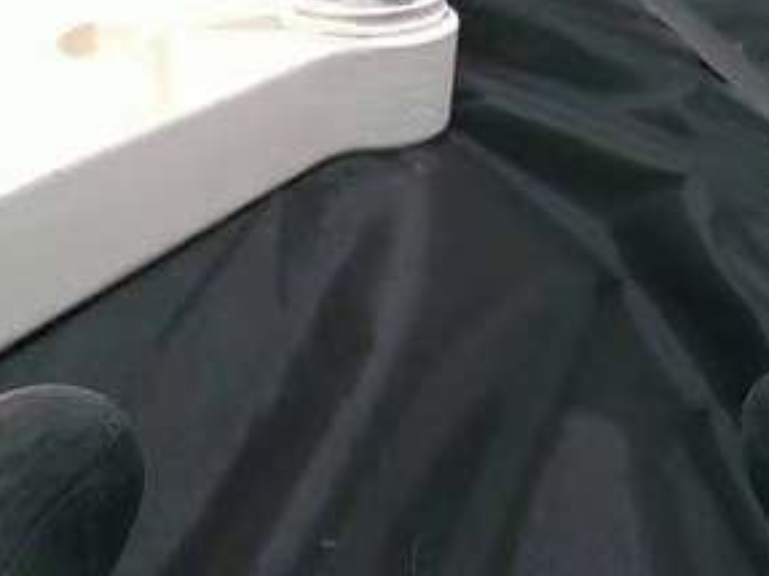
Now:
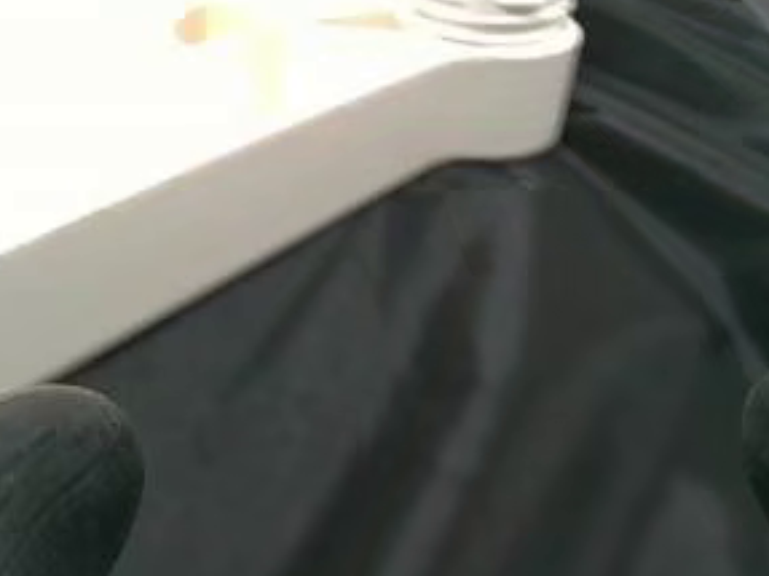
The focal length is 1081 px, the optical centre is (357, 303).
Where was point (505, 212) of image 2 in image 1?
[399, 194]
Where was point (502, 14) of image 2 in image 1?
[378, 5]
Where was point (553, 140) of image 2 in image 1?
[442, 125]
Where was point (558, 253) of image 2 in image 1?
[452, 225]
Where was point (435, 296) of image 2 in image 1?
[331, 272]
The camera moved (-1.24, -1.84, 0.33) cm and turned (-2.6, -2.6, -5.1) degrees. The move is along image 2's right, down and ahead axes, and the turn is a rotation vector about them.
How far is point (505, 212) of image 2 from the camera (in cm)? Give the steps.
In image 1: (399, 194)
Lens distortion: small
Without the rotation = (399, 194) rotated by (2.6, 2.6, 5.1) degrees = (460, 150)
Shift in y = 150 − 212 = -62 px
Pixels from centre = 150 − 303 = -153 px
Depth = (focal length × move down − pixels from centre × move ahead) / shift = (1081 × (-1.84) − (-153) × 0.33) / (-62) = (-1989.04 − (-50.49)) / (-62) = -1938.55 / (-62) = 31.3 cm
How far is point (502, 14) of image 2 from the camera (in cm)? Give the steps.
In image 1: (378, 5)
Lens distortion: small
Without the rotation = (378, 5) rotated by (2.6, 2.6, 5.1) degrees = (457, -44)
Shift in y = -44 − 14 = -58 px
Pixels from centre = -44 − 303 = -347 px
Depth = (focal length × move down − pixels from centre × move ahead) / shift = (1081 × (-1.84) − (-347) × 0.33) / (-58) = (-1989.04 − (-114.51)) / (-58) = -1874.53 / (-58) = 32.3 cm
